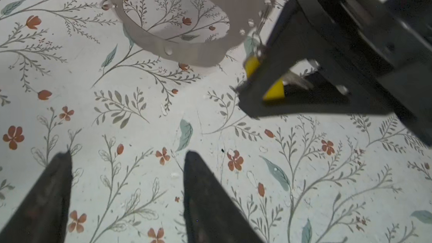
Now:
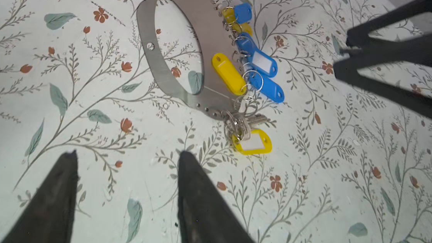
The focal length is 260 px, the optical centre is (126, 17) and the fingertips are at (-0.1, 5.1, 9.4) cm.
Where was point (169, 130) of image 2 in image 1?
[222, 78]
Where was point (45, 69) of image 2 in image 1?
[120, 10]
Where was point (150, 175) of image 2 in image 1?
[202, 107]
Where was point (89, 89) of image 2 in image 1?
[154, 31]
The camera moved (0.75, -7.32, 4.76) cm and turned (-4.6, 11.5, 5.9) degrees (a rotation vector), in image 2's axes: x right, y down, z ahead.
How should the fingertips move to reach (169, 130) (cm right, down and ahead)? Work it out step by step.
Match in image 1: (222, 78)
Lens distortion: small
Without the rotation = (222, 78) rotated by (4.6, -11.5, -5.9) degrees = (170, 47)
Disparity in y = 47 − 130 = -83 px
Pixels from centre = 47 − 17 = 30 px
Depth = (focal length × move down − pixels from centre × move ahead) ÷ disparity = (260 × (-7.32) − 30 × 4.76) ÷ (-83) = (-1903.2 − 142.8) ÷ (-83) = -2046 ÷ (-83) = 24.7 cm
Right of the camera ≈ 4.1 cm
Down from the camera ≈ 10.1 cm
From the fingertips = (right, down, depth) − fingertips = (4.1, 10.1, 24.7) − (-0.1, 5.1, 9.4) = (4.2, 5.0, 15.3) cm
Between the fingers? no
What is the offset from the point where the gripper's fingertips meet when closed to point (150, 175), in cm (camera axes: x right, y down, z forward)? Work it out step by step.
Match in image 1: (202, 107)
Lens distortion: small
Without the rotation = (202, 107) rotated by (4.6, -11.5, -5.9) degrees = (154, 76)
Disparity in y = 76 − 175 = -99 px
Pixels from centre = 76 − 17 = 59 px
Depth = (focal length × move down − pixels from centre × move ahead) ÷ disparity = (260 × (-7.32) − 59 × 4.76) ÷ (-99) = (-1903.2 − 280.84) ÷ (-99) = -2184.04 ÷ (-99) = 22.1 cm
Right of the camera ≈ 2.1 cm
Down from the camera ≈ 12.7 cm
From the fingertips = (right, down, depth) − fingertips = (2.1, 12.7, 22.1) − (-0.1, 5.1, 9.4) = (2.2, 7.6, 12.7) cm
Between the fingers? no
